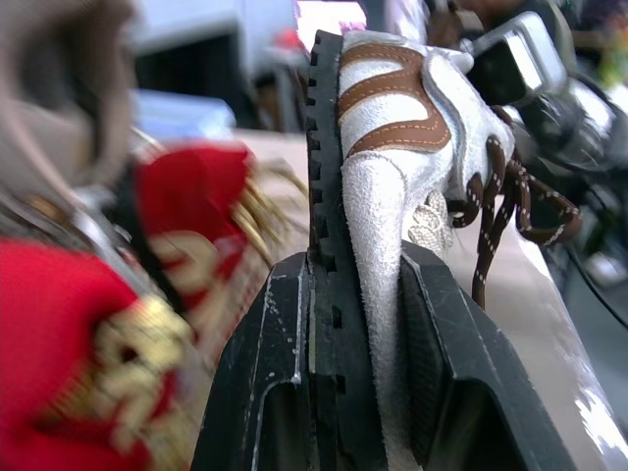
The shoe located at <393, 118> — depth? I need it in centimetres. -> 10.3 centimetres
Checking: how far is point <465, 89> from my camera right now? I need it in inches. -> 4.8 inches
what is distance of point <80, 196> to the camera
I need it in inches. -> 6.2 inches
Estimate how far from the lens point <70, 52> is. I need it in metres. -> 0.167 metres
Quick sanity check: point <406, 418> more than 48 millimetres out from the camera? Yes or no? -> Yes
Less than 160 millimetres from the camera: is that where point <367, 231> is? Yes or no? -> Yes
